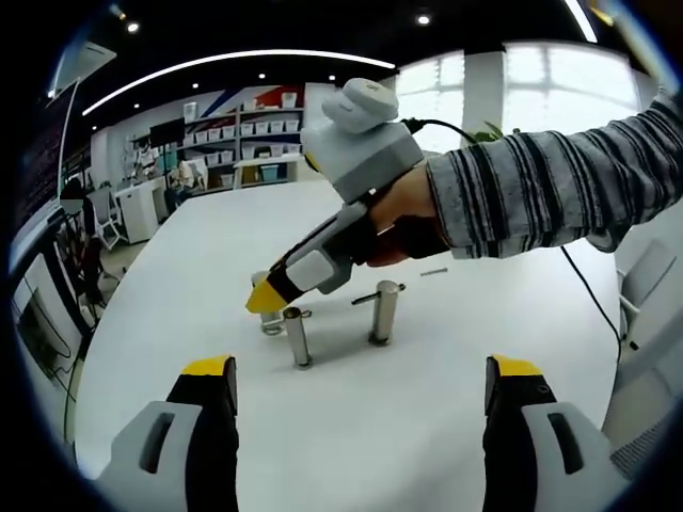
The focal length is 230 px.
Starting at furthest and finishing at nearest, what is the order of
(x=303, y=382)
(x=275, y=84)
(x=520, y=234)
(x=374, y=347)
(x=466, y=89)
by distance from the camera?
1. (x=275, y=84)
2. (x=466, y=89)
3. (x=374, y=347)
4. (x=303, y=382)
5. (x=520, y=234)

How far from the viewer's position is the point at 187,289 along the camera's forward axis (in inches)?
10.12

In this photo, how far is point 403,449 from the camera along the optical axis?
0.383 feet

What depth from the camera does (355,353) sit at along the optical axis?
0.200 metres

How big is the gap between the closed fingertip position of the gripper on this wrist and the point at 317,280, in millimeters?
67

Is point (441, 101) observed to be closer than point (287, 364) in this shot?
No

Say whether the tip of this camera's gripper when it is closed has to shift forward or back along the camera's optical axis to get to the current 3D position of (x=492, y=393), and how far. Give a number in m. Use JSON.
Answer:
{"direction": "back", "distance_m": 0.039}

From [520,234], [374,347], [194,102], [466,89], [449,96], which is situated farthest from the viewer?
[194,102]

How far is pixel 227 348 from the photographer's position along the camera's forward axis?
0.187 m

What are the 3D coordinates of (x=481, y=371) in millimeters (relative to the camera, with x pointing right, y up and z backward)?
(121, -107, -175)

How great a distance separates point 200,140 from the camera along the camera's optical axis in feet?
11.523

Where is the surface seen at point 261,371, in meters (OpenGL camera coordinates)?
(-0.083, -0.098, -0.171)

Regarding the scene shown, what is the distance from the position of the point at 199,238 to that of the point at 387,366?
1.502 ft

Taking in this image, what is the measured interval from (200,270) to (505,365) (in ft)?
1.289

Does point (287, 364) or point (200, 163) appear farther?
point (200, 163)

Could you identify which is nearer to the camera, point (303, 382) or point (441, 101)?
point (303, 382)

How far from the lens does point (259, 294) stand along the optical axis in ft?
0.558

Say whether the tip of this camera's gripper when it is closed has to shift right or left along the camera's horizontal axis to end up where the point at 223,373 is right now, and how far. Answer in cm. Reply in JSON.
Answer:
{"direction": "left", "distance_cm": 6.1}

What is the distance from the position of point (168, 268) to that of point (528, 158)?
48.8 centimetres

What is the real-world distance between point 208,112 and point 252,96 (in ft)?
3.692

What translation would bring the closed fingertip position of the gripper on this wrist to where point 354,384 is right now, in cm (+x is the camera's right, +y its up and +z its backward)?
(-0.4, -4.4, -5.4)

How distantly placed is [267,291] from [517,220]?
0.614 ft

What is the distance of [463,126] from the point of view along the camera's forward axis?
241.2 centimetres

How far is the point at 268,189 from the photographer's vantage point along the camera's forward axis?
846mm

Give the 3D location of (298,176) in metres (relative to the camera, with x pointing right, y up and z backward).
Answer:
(-0.721, 1.063, -2.645)

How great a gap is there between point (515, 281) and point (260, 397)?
1.313ft

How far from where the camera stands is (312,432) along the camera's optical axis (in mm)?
128
